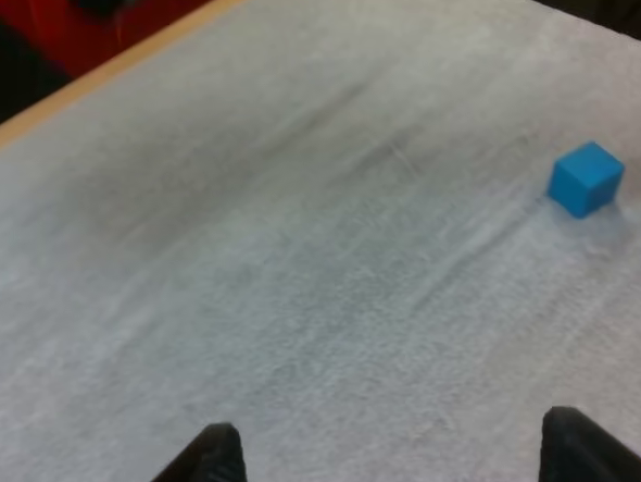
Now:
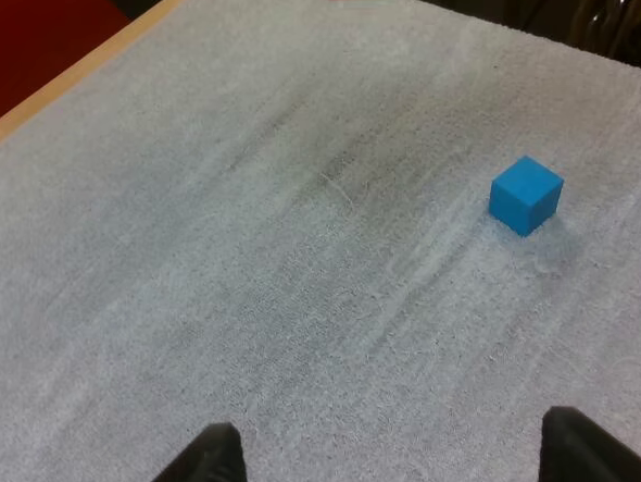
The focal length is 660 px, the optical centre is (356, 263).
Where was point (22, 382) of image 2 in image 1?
[95, 298]
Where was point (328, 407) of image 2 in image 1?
[367, 354]
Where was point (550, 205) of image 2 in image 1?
[609, 190]
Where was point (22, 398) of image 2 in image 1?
[93, 312]
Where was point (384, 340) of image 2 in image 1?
[428, 299]
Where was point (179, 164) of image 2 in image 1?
[257, 123]
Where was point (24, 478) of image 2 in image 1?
[86, 381]
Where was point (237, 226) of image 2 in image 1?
[303, 183]
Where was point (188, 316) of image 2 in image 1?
[249, 258]
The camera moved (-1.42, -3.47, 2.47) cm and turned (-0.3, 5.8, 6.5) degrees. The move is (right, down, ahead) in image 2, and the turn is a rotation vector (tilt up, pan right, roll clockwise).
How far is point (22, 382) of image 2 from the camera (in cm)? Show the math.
Match in image 1: (95, 298)
Lens distortion: small
Corrected for the turn = (95, 298) rotated by (0.3, -5.8, -6.5) degrees = (20, 331)
Parallax in y = 331 − 382 = -51 px
Pixels from centre = 331 − 263 = 68 px
Depth = (focal length × move down − pixels from centre × move ahead) / parallax = (660 × (-3.47) − 68 × 2.47) / (-51) = (-2290.2 − 167.96) / (-51) = -2458.16 / (-51) = 48.2 cm
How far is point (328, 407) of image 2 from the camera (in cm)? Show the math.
Match in image 1: (367, 354)
Lens distortion: small
Corrected for the turn = (367, 354) rotated by (0.3, -5.8, -6.5) degrees = (310, 353)
Parallax in y = 353 − 407 = -54 px
Pixels from centre = 353 − 263 = 90 px
Depth = (focal length × move down − pixels from centre × move ahead) / parallax = (660 × (-3.47) − 90 × 2.47) / (-54) = (-2290.2 − 222.3) / (-54) = -2512.5 / (-54) = 46.5 cm
